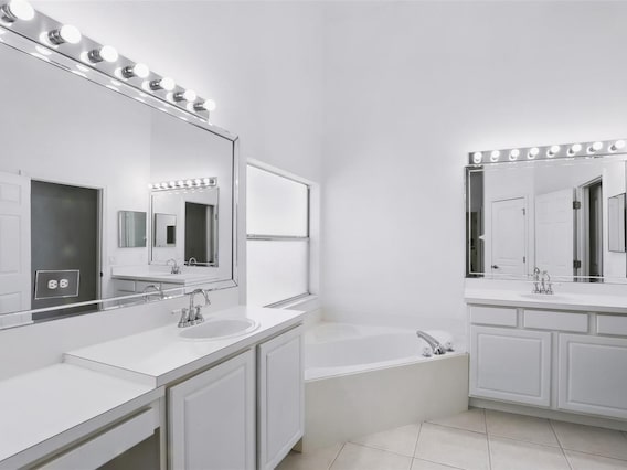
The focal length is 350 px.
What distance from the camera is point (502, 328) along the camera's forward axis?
8.09 feet

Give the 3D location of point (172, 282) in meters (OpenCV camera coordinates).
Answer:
(-0.74, 0.26, 1.90)

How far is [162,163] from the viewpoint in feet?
6.00

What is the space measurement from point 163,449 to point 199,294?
998 mm

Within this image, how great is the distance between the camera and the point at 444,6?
10.4 feet

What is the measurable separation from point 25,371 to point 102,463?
0.54 metres

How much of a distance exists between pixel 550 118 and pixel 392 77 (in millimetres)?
1415

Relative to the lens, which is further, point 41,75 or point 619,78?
point 619,78

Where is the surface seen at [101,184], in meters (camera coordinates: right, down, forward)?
(-0.90, -0.21, 1.54)

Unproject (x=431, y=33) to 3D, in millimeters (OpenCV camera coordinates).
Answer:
(1091, -1864, 3224)

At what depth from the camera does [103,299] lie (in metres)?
1.55

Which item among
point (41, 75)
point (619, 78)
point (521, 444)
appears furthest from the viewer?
point (619, 78)

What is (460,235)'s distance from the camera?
3090mm

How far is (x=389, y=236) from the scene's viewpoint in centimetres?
336

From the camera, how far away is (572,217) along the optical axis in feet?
9.01

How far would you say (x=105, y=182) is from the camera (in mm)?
1559

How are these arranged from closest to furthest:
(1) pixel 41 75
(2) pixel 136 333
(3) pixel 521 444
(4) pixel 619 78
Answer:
(1) pixel 41 75 → (2) pixel 136 333 → (3) pixel 521 444 → (4) pixel 619 78

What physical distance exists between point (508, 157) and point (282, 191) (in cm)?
198

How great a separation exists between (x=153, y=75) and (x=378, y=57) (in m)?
2.36

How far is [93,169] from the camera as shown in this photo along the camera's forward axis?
1.51 meters

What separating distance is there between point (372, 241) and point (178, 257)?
1987 mm

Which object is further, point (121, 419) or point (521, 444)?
point (521, 444)

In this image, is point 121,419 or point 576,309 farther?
point 576,309
